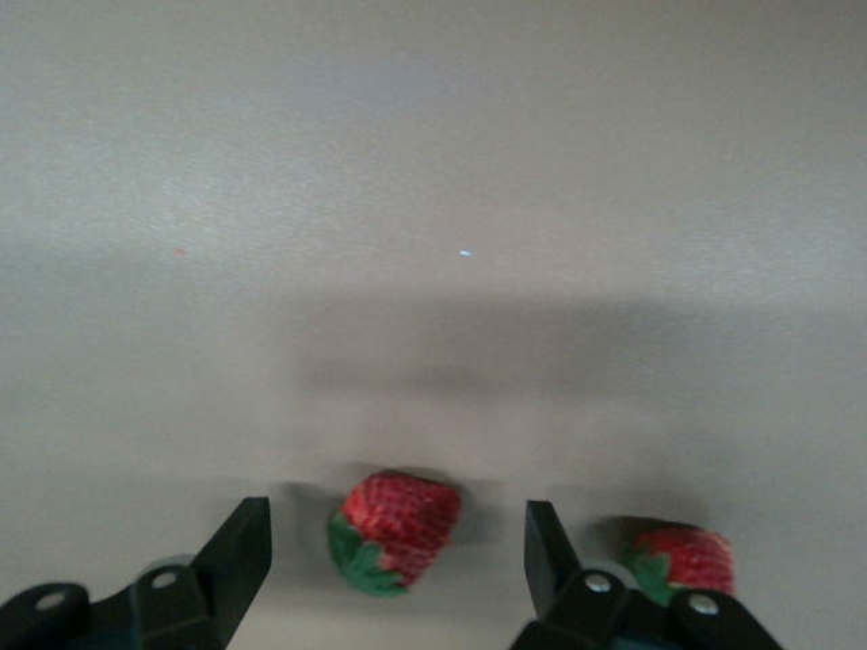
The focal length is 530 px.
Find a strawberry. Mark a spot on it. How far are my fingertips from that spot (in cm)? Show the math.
Where the fingertips would meet: pixel (402, 517), depth: about 16.4 cm
Strawberry: pixel (393, 524), depth: about 13.7 cm
Ahead = object depth - fingertip depth = 13.7 - 16.4 = -2.7 cm
Right of the fingertips: about -0.1 cm
Down from the fingertips: about -0.8 cm
Straight-line distance = sqrt(ahead^2 + right^2 + down^2) = sqrt((-2.7)^2 + (-0.1)^2 + (-0.8)^2) = 2.8 cm
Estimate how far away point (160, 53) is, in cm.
14.9
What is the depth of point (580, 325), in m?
0.159
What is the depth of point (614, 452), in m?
0.164
